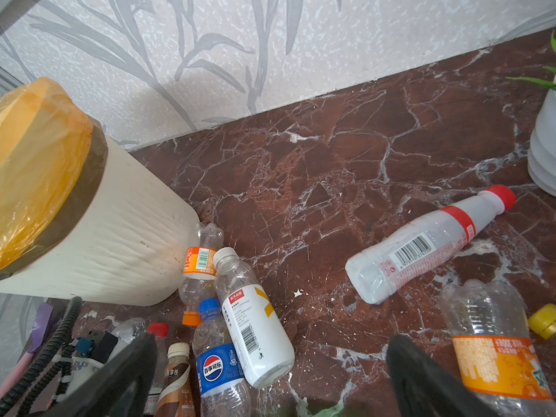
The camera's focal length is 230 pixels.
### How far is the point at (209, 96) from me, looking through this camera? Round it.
Around 59 cm

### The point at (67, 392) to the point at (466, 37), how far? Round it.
Around 75 cm

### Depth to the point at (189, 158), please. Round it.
Around 61 cm

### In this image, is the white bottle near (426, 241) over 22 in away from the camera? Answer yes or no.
No

